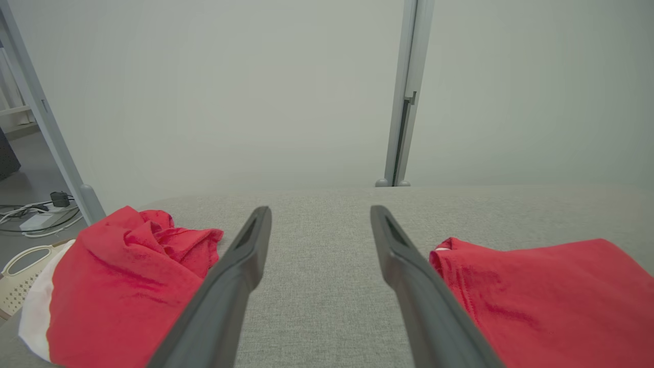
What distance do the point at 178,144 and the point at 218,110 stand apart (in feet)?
0.558

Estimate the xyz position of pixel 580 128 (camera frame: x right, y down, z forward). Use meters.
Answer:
(0.756, -0.199, 0.721)

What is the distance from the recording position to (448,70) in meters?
0.653

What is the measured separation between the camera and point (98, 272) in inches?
9.03

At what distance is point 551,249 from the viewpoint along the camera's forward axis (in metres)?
0.243

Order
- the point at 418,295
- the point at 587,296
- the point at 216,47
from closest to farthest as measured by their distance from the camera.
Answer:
the point at 418,295, the point at 587,296, the point at 216,47

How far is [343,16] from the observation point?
1.982ft

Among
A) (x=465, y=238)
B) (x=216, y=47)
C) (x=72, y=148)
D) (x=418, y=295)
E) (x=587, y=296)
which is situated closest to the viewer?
(x=418, y=295)

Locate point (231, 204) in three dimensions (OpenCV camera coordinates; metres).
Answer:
(-0.167, 0.018, 0.435)

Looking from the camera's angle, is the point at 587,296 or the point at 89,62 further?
the point at 89,62

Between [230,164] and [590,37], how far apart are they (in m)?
1.047

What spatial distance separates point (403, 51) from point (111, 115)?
82.9 cm

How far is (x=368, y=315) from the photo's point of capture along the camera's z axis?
232 millimetres

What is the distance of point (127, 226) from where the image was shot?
0.277 m

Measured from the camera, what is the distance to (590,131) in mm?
723

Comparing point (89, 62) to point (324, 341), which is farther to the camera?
point (89, 62)

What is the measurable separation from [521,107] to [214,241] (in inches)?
33.32

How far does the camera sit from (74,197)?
0.813 meters

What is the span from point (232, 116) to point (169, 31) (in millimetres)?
244

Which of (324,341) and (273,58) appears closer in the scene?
(324,341)

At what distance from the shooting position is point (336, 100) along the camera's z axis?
0.698 metres

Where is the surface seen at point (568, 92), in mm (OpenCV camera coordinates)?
(675, -285, 673)

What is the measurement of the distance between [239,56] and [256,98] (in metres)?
0.108
